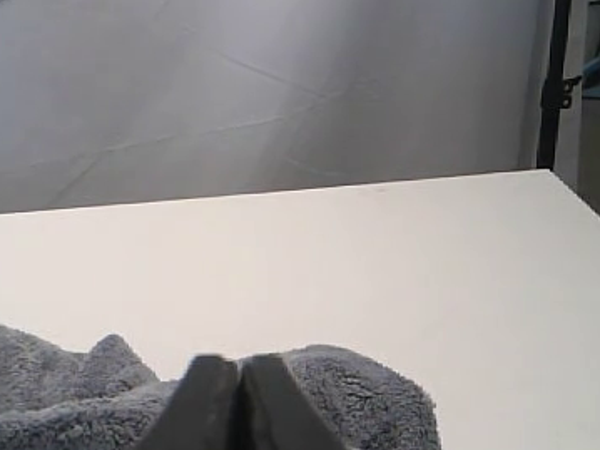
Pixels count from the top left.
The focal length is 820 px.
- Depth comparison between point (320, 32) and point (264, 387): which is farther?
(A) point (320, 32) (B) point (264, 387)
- (A) point (320, 32)
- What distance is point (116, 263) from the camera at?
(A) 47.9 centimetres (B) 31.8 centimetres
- (A) 47.9 centimetres
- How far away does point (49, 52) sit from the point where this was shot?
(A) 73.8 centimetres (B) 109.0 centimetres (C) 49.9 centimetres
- (A) 73.8 centimetres
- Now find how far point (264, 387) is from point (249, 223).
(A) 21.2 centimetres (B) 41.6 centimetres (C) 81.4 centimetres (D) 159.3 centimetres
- (B) 41.6 centimetres
